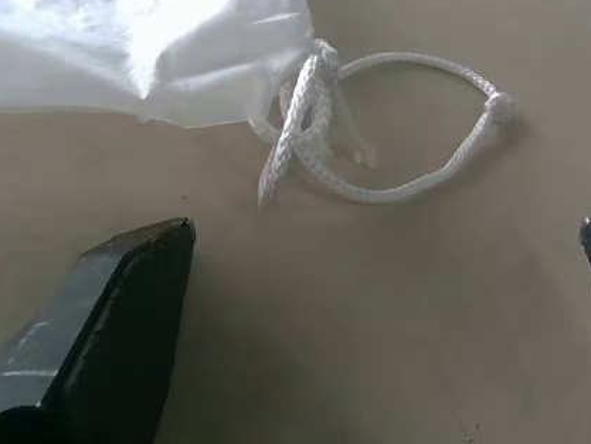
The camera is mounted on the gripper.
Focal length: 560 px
Question: How much is the distance from the point at (428, 51) to the point at (298, 407)? Measure in meters.
Answer: 0.094 meters

Question: I'd like the distance from the camera to the point at (306, 33). Measure in meters.
Answer: 0.108 meters

Question: Q: distance between the point at (306, 33) and the point at (380, 284)? Measure in meters.
Answer: 0.051 meters

Question: Could you work out the distance between the point at (98, 356) and the point at (58, 231)? Measure in meters.
Answer: 0.042 meters

Question: Which is closer to the camera if you compare the point at (298, 407) and the point at (98, 356)?
Answer: the point at (98, 356)

Question: From this vantage point, how far off is the point at (372, 336)? Measure in meters.
Answer: 0.100 meters

Question: quick q: the point at (380, 284) under 0.045 meters from the cam?
Answer: no

